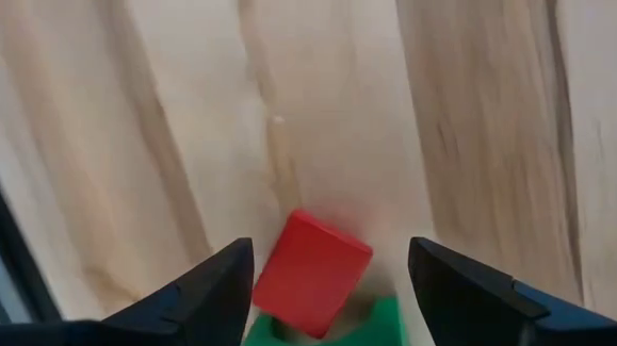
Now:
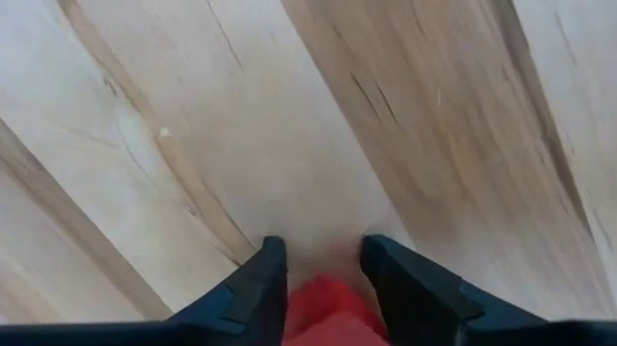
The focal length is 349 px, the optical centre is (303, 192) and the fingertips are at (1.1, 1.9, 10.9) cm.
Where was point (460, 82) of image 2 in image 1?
[515, 150]
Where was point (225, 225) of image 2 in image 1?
[293, 203]
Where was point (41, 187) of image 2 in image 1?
[153, 129]
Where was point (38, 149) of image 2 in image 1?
[168, 100]
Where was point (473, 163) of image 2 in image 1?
[508, 214]
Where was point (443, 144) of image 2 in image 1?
[489, 194]
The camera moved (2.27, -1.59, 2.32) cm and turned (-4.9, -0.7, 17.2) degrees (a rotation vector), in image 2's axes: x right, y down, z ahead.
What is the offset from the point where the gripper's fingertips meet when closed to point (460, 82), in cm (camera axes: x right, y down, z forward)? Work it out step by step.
Match in image 1: (515, 150)
Lens distortion: small
Without the rotation = (515, 150) rotated by (4.9, 0.7, -17.2) degrees = (498, 56)
Shift in x = 498 - 460 = 38 px
Pixels from centre = 498 - 303 = 195 px
Depth = (focal length · move right - pixels from centre · move ahead) / shift = (349 · 2.27 - 195 · 2.32) / 38 = (792.23 - 452.4) / 38 = 339.83 / 38 = 8.9 cm
Right of the camera = (x - centre x) · depth / focal length = (460 - 303) · 8.9 / 349 = 4.0 cm
Down from the camera = (y - centre y) · depth / focal length = (82 - 192) · 8.9 / 349 = -2.8 cm
From the fingertips = (right, down, depth) - fingertips = (4.0, -2.8, 8.9) - (1.1, 1.9, 10.9) = (2.9, -4.7, -2.0) cm
Between the fingers? no
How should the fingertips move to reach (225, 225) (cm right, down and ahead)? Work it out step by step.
Match in image 1: (293, 203)
Lens distortion: small
Without the rotation = (293, 203) rotated by (4.9, 0.7, -17.2) degrees = (296, 175)
Shift in x = 296 - 225 = 71 px
Pixels from centre = 296 - 303 = -7 px
Depth = (focal length · move right - pixels from centre · move ahead) / shift = (349 · 2.27 - (-7) · 2.32) / 71 = (792.23 - (-16.24)) / 71 = 808.47 / 71 = 11.4 cm
Right of the camera = (x - centre x) · depth / focal length = (225 - 303) · 11.4 / 349 = -2.5 cm
Down from the camera = (y - centre y) · depth / focal length = (225 - 192) · 11.4 / 349 = 1.1 cm
From the fingertips = (right, down, depth) - fingertips = (-2.5, 1.1, 11.4) - (1.1, 1.9, 10.9) = (-3.6, -0.8, 0.5) cm
Between the fingers? maybe
